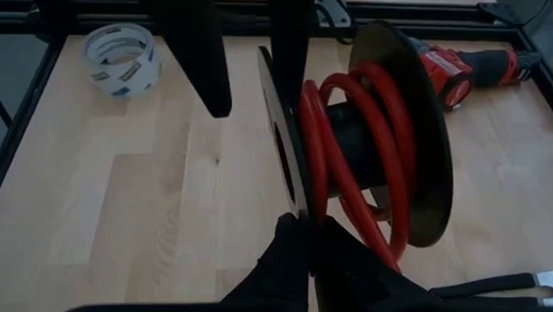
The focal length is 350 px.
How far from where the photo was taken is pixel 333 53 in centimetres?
54.9

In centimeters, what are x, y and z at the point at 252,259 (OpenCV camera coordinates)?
(-2.5, 10.7, 35.5)

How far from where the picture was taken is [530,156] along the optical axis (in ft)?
1.479

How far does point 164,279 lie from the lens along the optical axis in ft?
1.110

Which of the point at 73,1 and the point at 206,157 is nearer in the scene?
the point at 206,157

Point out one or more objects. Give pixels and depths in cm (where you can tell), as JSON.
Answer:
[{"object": "drill", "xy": [465, 64], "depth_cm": 46.5}, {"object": "tape roll", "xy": [120, 57]}, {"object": "black spool", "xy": [417, 138], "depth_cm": 9.4}, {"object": "cord", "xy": [343, 160]}]

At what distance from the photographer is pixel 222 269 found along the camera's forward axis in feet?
1.138

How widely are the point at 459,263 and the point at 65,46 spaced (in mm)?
607

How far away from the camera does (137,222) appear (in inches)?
14.63

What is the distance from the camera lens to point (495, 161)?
443 millimetres

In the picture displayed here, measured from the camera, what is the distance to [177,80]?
497 mm

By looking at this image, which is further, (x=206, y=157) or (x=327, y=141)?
(x=206, y=157)

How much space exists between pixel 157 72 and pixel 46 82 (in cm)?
15.5

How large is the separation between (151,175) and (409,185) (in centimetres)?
36.1

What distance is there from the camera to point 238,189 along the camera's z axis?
1.317ft

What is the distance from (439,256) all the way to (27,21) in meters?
0.648

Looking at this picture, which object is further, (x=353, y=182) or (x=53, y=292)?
(x=53, y=292)

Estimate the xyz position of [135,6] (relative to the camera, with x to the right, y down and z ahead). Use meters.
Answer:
(-0.226, -0.237, 0.562)
